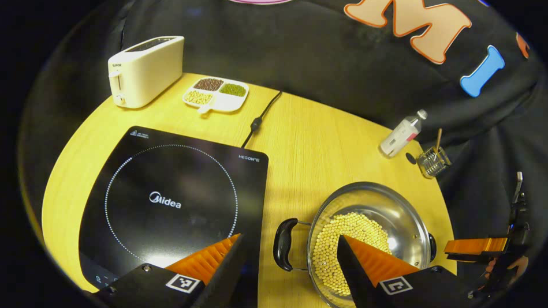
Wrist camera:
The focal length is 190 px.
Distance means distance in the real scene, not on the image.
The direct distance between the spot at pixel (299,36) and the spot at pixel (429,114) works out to 21.7 inches.
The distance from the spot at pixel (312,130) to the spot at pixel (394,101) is 12.6 inches.
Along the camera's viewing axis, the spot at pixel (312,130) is 18.6 inches out.
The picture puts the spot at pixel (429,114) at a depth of 19.2 inches.
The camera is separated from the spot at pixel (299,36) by 15.1 inches.
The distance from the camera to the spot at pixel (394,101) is 19.4 inches.
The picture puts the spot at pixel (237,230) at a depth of 8.5 inches.
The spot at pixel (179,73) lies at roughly 18.2 inches from the camera.
